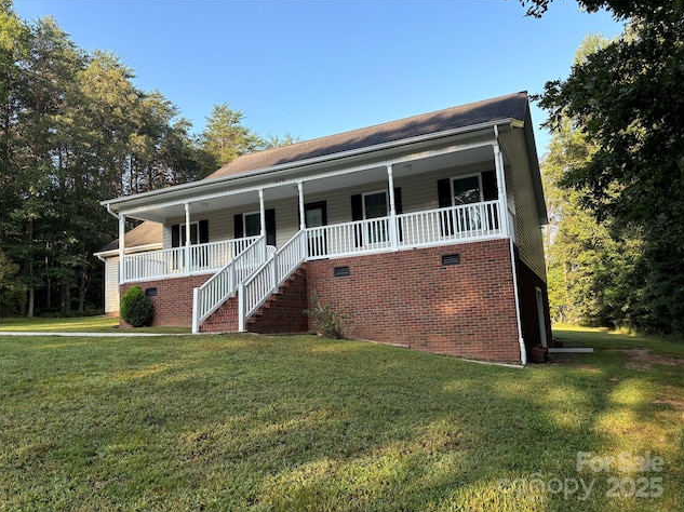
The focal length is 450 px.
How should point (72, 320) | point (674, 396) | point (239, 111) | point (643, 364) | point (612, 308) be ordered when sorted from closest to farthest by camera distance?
point (674, 396) < point (643, 364) < point (72, 320) < point (612, 308) < point (239, 111)

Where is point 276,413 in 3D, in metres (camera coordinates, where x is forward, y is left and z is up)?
(4.27, 0.62, -1.48)

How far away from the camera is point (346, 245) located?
11.3 m

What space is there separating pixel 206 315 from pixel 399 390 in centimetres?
579

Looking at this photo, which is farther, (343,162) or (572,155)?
(572,155)

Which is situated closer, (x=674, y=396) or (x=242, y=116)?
(x=674, y=396)

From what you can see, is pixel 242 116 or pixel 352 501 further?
pixel 242 116

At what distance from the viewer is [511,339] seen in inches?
347

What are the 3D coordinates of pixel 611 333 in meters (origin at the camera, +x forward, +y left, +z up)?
(23.20, -13.80, -3.96)

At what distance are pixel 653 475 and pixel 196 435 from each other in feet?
11.4

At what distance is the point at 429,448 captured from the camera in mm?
3617

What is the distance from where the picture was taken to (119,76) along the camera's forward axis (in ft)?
105

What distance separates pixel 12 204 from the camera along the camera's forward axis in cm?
2466

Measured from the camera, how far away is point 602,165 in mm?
7409

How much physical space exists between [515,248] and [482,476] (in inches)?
309

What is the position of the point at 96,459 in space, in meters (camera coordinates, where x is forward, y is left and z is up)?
(3.25, 1.76, -1.46)

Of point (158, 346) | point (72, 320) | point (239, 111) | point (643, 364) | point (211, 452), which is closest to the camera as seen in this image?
point (211, 452)

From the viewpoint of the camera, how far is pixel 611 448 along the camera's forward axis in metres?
3.80

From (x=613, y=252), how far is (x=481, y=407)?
23376 mm

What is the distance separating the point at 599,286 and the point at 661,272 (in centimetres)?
673

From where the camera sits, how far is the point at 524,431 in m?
4.18

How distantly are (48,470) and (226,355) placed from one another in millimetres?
3460

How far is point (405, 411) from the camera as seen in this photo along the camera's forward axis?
180 inches
